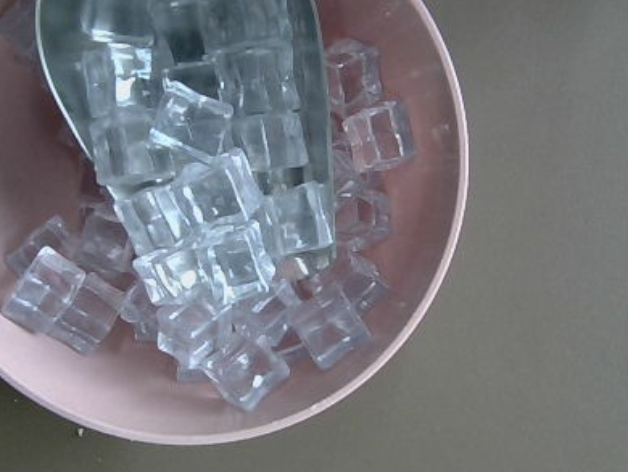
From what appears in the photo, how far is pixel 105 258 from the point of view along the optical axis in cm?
30.5

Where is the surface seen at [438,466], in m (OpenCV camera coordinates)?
(0.063, 0.116, 0.369)

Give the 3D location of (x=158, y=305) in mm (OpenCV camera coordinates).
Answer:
(-60, 27, 287)

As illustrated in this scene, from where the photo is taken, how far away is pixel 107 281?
12.03 inches

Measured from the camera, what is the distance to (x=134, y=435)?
26.4 centimetres

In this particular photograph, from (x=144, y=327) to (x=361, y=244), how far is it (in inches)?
3.88

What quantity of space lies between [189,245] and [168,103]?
0.168ft

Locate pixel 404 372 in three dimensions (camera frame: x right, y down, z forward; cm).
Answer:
(4.5, 6.8, 36.6)

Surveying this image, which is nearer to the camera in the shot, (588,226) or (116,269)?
(116,269)

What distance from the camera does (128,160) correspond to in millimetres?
272

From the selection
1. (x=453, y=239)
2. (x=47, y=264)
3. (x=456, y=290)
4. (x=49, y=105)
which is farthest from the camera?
(x=456, y=290)

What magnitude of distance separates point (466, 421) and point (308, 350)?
12.2cm

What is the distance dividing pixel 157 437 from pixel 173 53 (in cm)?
13.8

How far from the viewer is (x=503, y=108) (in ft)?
1.185

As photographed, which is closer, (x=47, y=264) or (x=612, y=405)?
(x=47, y=264)

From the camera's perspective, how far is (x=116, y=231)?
1.001 feet

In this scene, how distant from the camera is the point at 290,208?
0.885 ft

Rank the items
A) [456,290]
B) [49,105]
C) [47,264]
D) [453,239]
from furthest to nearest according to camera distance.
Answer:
[456,290], [49,105], [47,264], [453,239]

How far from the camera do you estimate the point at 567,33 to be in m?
0.361

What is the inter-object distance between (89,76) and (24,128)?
0.066 m

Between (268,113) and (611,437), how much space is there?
24.2cm

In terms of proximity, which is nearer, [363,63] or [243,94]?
[243,94]

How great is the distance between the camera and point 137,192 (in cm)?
27.4
